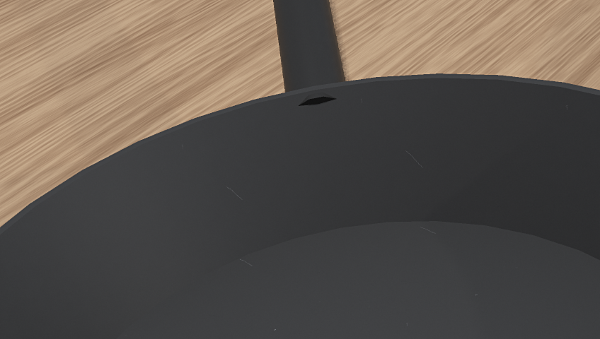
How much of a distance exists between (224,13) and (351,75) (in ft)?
0.367

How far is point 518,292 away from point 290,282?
7.1 centimetres

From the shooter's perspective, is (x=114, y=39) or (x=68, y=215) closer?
(x=68, y=215)

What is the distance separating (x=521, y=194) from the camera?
0.312 metres

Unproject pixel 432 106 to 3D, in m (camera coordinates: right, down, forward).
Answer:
(0.044, -0.021, 0.323)

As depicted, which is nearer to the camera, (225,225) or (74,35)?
(225,225)

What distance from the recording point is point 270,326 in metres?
0.295

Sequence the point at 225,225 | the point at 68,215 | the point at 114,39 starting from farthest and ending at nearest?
the point at 114,39
the point at 225,225
the point at 68,215

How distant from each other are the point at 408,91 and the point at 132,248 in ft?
0.341

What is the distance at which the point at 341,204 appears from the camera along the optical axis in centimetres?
33.1

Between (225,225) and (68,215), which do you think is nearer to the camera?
(68,215)

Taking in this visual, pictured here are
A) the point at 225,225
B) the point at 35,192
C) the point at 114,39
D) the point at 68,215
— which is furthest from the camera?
the point at 114,39

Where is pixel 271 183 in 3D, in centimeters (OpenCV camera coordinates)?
(-1.0, 0.5, 33.0)

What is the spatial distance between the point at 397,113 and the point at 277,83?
0.121 m

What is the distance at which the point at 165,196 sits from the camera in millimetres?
320

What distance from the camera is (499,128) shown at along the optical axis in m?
0.315

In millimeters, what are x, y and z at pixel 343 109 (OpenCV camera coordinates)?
(15, -20, 329)

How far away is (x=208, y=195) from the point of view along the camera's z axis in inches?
12.79

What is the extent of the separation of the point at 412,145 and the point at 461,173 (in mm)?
19

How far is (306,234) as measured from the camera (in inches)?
13.03

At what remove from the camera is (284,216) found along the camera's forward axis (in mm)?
330

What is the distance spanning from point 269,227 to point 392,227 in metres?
0.041

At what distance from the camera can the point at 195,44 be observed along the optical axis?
19.24 inches
